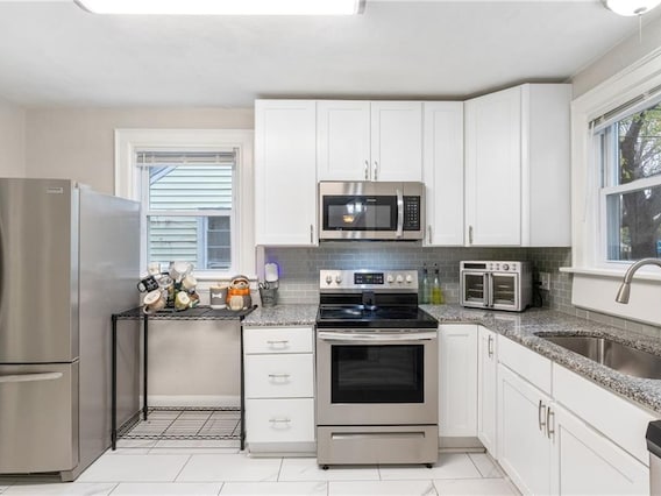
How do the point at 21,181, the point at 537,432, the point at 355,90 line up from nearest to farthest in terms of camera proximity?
the point at 537,432
the point at 21,181
the point at 355,90

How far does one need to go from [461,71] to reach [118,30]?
191cm

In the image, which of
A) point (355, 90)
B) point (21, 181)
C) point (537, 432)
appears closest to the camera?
point (537, 432)

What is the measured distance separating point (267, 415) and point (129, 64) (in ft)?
7.32

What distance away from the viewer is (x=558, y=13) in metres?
1.80

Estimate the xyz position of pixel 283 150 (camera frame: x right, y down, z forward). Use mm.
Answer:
(-320, -662, 2687)

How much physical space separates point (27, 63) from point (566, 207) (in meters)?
3.37

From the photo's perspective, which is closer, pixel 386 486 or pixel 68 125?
pixel 386 486

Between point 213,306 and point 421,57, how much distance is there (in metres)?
2.13

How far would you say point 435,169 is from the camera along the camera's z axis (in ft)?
8.90

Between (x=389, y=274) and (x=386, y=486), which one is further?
(x=389, y=274)

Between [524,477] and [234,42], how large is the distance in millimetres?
2579

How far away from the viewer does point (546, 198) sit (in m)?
2.46

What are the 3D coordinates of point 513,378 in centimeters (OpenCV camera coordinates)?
(91, 65, 195)

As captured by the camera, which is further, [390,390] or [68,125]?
[68,125]

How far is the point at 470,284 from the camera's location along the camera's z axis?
274cm

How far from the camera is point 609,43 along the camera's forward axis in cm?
206

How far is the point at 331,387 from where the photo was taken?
89.9 inches

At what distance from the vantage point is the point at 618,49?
6.77 ft

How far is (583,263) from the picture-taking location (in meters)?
2.37

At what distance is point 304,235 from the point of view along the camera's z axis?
8.87ft

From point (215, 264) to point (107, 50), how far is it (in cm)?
160

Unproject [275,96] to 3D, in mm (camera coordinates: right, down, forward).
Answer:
(-386, -1064, 2762)
